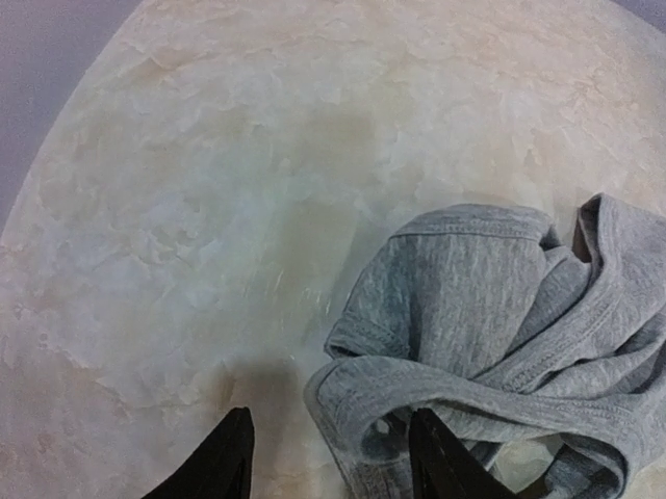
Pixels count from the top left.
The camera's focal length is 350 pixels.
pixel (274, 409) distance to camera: 14.0 cm.
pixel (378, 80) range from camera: 19.6 cm.
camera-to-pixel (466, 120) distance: 18.9 cm.
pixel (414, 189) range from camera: 17.3 cm.
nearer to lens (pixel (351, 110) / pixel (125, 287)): Pixel (125, 287).
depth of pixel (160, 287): 15.5 cm.
